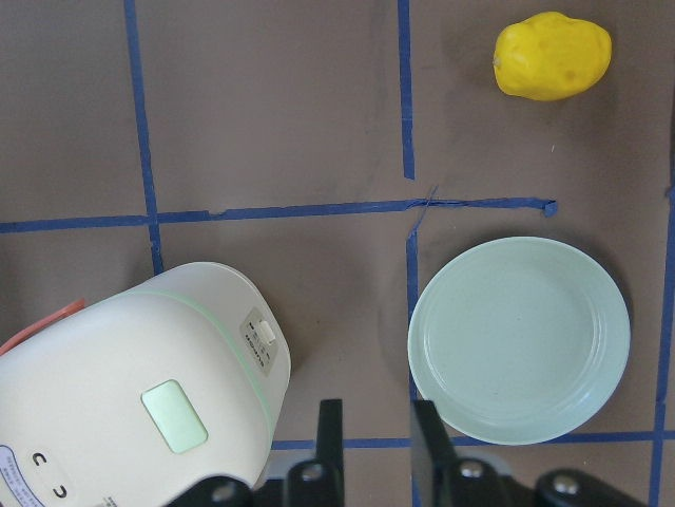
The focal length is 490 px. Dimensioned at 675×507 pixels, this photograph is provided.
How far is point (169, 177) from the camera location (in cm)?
45.9

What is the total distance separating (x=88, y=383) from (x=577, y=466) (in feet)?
1.50

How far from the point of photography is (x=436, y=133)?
1.447 ft

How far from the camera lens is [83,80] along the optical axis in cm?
44.6

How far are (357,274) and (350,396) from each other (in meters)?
0.13

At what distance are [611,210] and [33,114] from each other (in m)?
0.54

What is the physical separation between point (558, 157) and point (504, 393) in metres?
0.23

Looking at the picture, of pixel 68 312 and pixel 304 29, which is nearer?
pixel 68 312

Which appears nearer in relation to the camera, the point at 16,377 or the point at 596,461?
the point at 16,377

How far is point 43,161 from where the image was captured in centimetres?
46.2

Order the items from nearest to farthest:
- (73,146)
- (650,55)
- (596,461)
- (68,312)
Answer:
(68,312) → (650,55) → (73,146) → (596,461)

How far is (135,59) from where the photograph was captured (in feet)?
1.45

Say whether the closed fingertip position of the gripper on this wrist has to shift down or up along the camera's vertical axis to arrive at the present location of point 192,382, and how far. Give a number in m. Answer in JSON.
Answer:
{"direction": "down", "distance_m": 0.021}

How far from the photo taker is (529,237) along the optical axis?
1.428ft

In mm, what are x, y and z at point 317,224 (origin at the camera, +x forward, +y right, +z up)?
(461, -25, 24)

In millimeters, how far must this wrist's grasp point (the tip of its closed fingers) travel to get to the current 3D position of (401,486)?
394

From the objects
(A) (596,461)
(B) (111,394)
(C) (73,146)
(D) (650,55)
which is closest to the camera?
(B) (111,394)

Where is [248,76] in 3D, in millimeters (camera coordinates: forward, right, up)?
(440, -86, 156)

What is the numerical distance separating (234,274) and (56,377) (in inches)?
6.55

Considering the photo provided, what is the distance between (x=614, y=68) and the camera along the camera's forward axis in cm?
42.3

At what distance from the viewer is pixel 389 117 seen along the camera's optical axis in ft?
1.45

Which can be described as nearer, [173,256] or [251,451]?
[251,451]

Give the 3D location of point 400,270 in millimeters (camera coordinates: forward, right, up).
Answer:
(465, 54, -20)

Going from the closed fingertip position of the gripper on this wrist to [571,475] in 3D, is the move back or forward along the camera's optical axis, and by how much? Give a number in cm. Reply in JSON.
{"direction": "back", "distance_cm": 5.4}

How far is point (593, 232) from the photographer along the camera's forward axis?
1.475ft

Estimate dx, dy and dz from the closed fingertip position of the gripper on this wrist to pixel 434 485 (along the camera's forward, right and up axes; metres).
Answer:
(-0.039, 0.012, 0.002)

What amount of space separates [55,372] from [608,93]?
1.574ft
